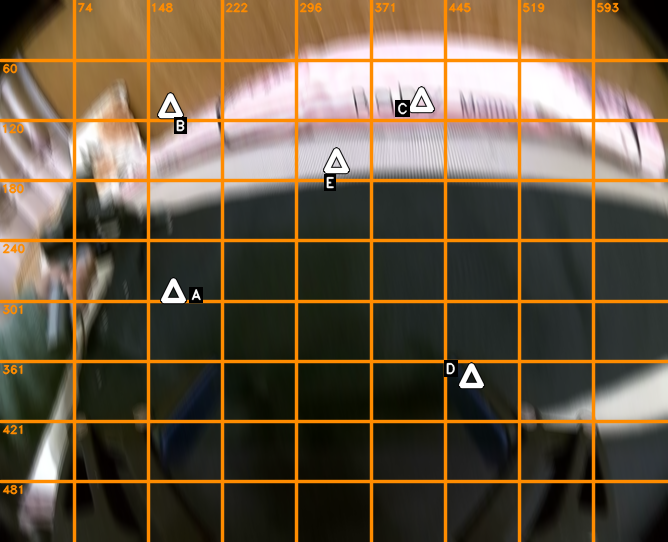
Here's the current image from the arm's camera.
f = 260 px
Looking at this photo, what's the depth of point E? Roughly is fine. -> Point E sits about 0.26 metres away.
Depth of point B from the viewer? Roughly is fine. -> Close to 0.45 metres.
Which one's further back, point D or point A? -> It would be point A.
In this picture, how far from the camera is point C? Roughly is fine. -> Estimated at 0.22 metres.
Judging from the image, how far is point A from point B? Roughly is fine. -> roughly 0.54 metres
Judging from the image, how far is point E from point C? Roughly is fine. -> They're about 0.12 metres apart.
